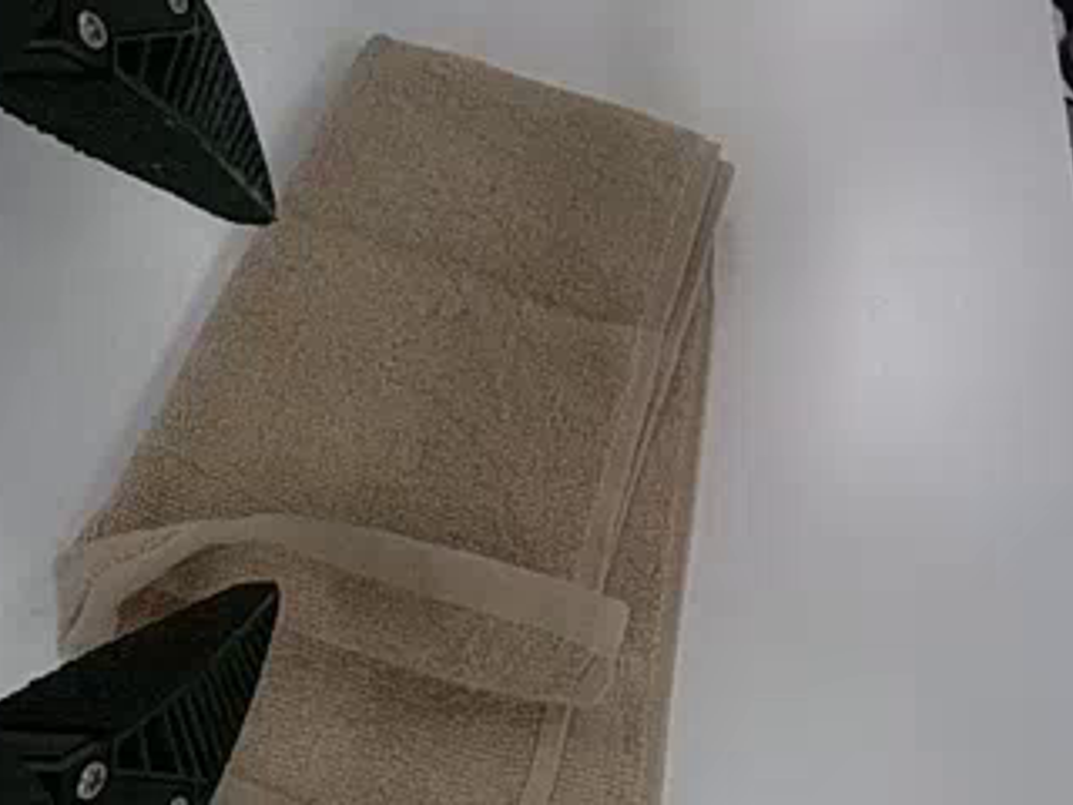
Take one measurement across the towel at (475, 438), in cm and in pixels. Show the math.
Actual size: about 20.0 cm
Opposite edges: (164, 403), (694, 464)
Apparent size = sqrt((694 - 164)^2 + (464 - 403)^2) = 533 px
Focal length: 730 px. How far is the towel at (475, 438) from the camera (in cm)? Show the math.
Depth = focal length * actual size / apparent size = 730 * 20.0 / 533 = 27.4 cm
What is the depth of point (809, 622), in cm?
28.8
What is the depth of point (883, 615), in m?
0.296
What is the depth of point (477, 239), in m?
0.310
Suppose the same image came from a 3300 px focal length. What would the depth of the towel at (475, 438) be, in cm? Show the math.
Depth = focal length * actual size / apparent size = 3300 * 20.0 / 533 = 123.8 cm
